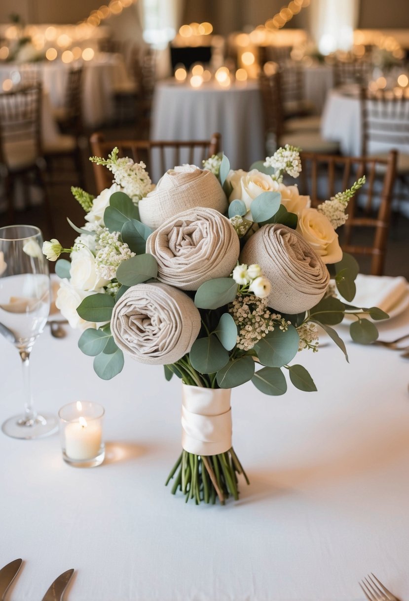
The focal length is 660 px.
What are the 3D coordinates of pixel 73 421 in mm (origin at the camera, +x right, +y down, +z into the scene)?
(-183, 169, 917)

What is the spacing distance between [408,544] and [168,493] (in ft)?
1.04

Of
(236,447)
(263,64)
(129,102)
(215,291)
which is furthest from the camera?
(129,102)

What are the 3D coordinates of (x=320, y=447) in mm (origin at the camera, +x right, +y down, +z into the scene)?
(180, 226, 1016)

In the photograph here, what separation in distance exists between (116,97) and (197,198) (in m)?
8.62

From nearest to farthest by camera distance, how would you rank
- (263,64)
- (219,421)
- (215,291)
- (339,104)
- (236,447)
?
(215,291)
(219,421)
(236,447)
(339,104)
(263,64)

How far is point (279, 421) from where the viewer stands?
1073mm

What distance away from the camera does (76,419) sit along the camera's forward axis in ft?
3.09

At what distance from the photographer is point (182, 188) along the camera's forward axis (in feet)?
2.56

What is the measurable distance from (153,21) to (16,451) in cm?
1197

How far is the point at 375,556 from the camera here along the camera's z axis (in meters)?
0.79

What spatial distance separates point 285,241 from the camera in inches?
28.7

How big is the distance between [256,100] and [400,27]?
24.6ft

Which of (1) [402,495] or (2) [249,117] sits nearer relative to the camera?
(1) [402,495]

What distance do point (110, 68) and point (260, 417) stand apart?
7.90m

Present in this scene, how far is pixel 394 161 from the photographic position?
76.1 inches

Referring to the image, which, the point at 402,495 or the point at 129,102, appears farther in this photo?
the point at 129,102

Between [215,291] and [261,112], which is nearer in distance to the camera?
[215,291]

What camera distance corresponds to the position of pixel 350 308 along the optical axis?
86 cm

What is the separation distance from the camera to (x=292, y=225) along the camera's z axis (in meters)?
0.81

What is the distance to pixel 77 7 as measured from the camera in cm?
1100

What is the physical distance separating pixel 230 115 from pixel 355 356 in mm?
4313

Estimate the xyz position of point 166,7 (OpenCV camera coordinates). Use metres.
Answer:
(-0.67, -5.20, 11.69)
